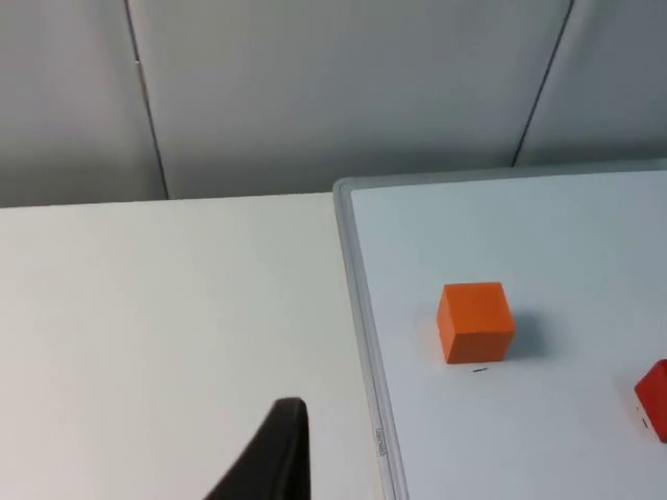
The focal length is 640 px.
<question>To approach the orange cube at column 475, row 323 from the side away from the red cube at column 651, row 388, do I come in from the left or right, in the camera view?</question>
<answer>Left.</answer>
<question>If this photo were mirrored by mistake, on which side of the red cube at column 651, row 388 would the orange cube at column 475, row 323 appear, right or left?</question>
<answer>Right.</answer>
